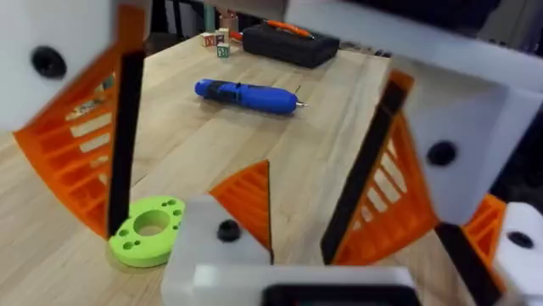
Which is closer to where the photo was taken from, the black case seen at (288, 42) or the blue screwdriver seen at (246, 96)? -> blue screwdriver
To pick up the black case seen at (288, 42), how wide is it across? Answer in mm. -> 73
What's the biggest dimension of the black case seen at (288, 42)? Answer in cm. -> 25.9
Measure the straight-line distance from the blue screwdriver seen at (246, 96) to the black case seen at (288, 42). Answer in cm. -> 29.9
